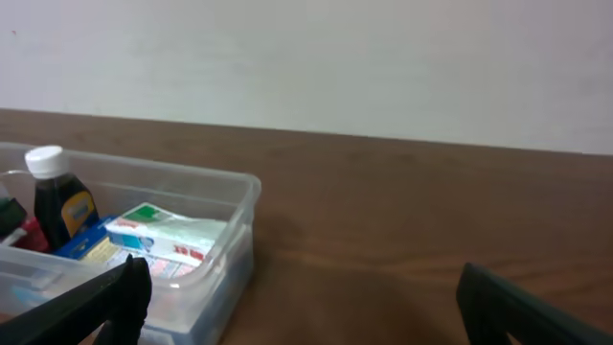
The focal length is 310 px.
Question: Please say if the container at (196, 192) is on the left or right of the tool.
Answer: Left.

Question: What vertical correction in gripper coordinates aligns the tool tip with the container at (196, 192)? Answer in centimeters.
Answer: 7.4 cm down.

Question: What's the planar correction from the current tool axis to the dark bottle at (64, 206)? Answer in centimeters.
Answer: 22.9 cm to the left, 8.1 cm down.

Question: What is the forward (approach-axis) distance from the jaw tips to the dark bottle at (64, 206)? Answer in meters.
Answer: 0.180 m.

